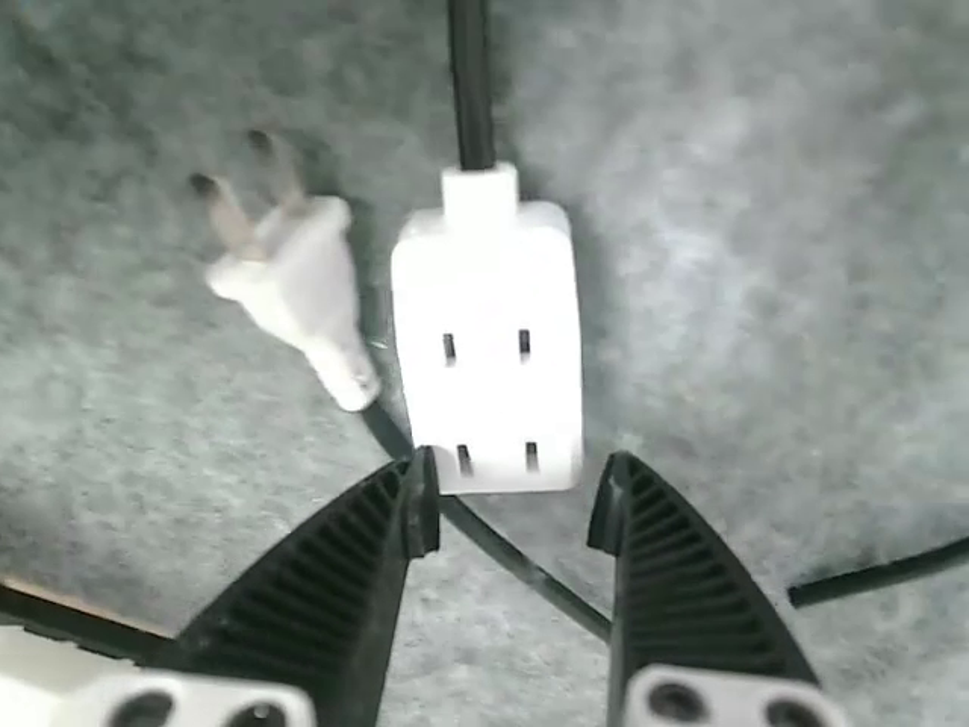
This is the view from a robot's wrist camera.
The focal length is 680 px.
> To keep the plug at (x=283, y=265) in view, which half of the photo should you cover, the left or right?
right
> Suppose the planner flips the frame vertically. Which side, left or right, holds the plug?
left
